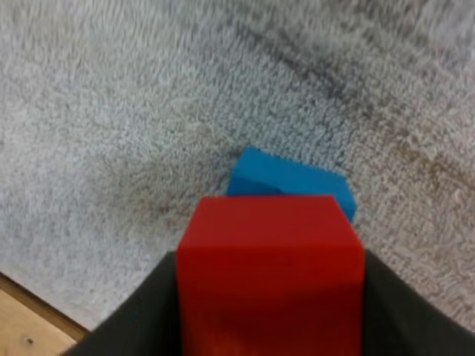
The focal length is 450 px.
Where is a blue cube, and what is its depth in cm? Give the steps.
Location: (289, 182)
Edges: (232, 169), (353, 195)
Span in pixels = sqrt((353 - 232)^2 + (195 - 169)^2) = 124 px
Physical span: about 4.2 cm
Distance = focal length * physical span / span in pixels = 450 * 4.2 / 124 = 15.2 cm
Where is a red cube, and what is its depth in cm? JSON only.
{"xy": [271, 275], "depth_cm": 10.2}
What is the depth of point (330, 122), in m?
0.174
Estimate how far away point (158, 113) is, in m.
0.183
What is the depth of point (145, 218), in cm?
19.7
